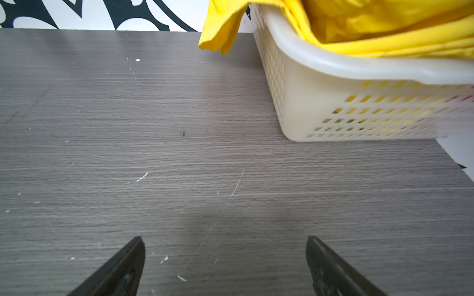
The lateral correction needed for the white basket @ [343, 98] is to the right.
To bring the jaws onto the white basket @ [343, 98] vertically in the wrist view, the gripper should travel 66 mm up.
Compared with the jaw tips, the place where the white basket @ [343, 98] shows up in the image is higher.
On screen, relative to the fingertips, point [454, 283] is lower.
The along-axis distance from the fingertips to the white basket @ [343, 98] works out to 55 mm.
